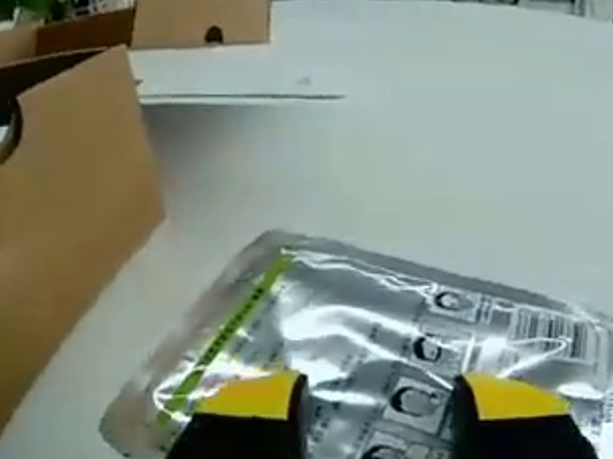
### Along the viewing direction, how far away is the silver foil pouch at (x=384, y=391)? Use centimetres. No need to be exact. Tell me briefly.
I'd estimate 13 centimetres.

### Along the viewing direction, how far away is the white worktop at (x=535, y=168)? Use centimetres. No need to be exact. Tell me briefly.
I'd estimate 22 centimetres.

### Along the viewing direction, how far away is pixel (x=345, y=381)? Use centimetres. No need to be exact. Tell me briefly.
I'd estimate 13 centimetres.

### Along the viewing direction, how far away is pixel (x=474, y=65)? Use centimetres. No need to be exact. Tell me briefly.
I'd estimate 39 centimetres.

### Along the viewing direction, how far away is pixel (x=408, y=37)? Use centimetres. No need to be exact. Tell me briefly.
I'd estimate 50 centimetres.

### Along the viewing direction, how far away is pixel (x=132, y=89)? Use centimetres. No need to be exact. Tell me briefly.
I'd estimate 17 centimetres.

